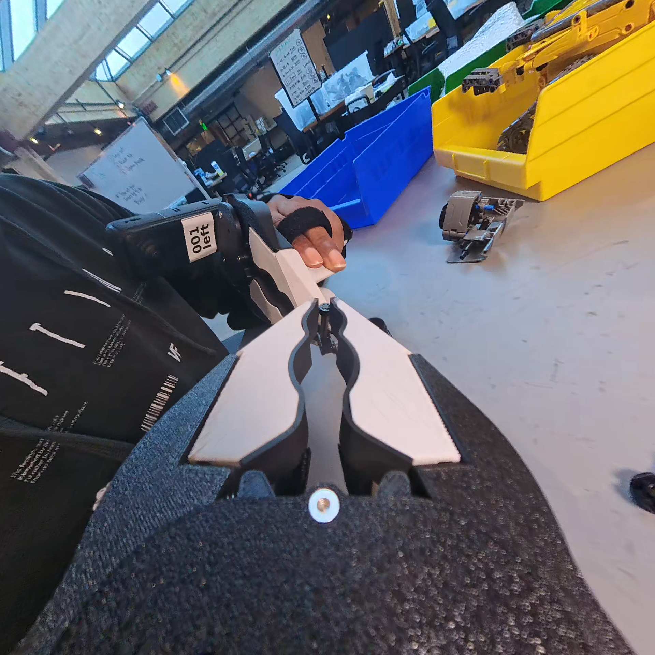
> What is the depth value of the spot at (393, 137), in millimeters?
Maybe 445 millimeters.
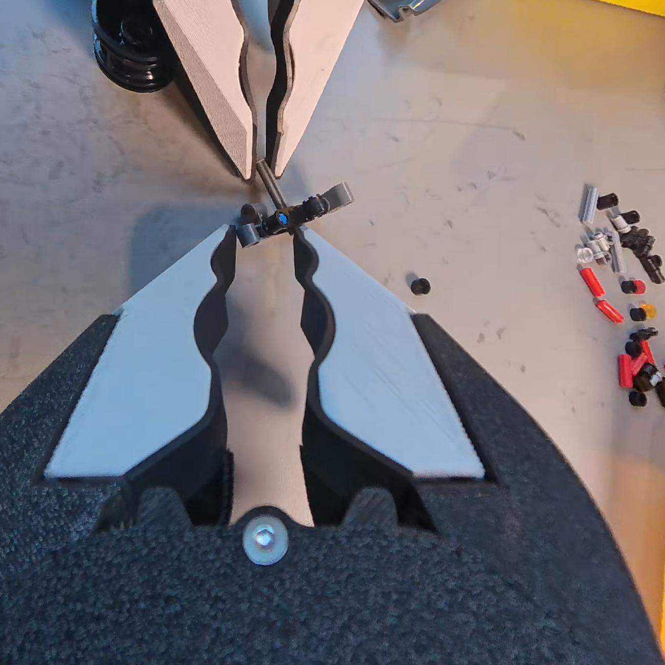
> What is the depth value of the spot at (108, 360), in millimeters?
Maybe 78 millimeters.
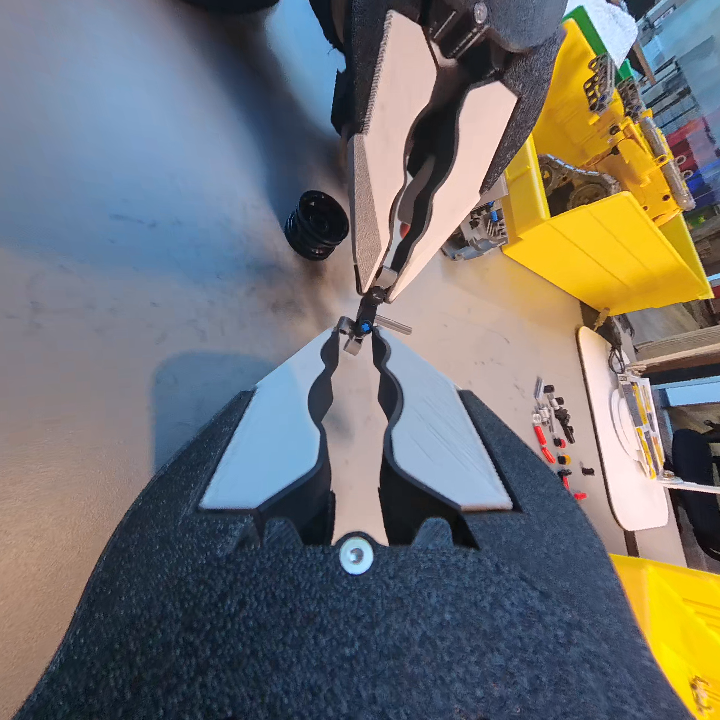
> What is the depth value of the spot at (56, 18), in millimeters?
Maybe 131 millimeters.
